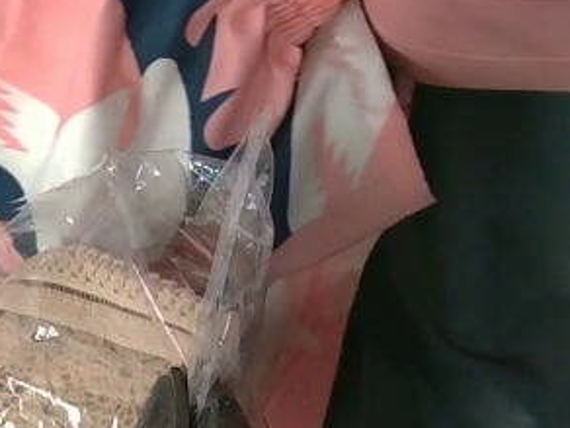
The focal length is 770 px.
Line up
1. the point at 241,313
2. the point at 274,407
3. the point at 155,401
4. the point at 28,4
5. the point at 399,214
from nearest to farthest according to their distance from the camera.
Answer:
the point at 155,401 < the point at 241,313 < the point at 28,4 < the point at 399,214 < the point at 274,407

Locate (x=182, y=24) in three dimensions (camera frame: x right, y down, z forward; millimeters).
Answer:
(-26, -48, 198)

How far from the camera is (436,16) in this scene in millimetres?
189

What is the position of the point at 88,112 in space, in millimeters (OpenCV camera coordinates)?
(-50, -26, 194)

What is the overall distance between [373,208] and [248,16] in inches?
2.67

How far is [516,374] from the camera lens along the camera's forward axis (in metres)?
0.277

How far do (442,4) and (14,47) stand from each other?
0.107m

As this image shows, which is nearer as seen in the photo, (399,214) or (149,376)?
(149,376)

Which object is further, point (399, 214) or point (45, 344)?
point (399, 214)

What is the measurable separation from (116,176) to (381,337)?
13.1 centimetres

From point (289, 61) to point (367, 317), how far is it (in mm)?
113

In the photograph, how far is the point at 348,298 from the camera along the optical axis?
285 mm

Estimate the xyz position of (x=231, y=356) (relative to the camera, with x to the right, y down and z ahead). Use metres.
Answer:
(-0.010, 0.027, 0.140)

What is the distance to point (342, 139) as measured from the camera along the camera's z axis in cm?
22.8

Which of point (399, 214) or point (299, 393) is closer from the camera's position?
point (399, 214)

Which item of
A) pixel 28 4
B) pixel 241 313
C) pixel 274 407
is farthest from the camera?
pixel 274 407

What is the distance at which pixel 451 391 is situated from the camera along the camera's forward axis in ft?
0.917

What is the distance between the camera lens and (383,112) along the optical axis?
22.6cm

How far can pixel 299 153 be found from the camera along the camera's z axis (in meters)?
0.225

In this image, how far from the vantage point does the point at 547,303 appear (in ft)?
0.912

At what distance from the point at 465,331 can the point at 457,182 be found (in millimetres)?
53

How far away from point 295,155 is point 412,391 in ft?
0.358

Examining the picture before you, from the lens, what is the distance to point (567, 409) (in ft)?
0.903
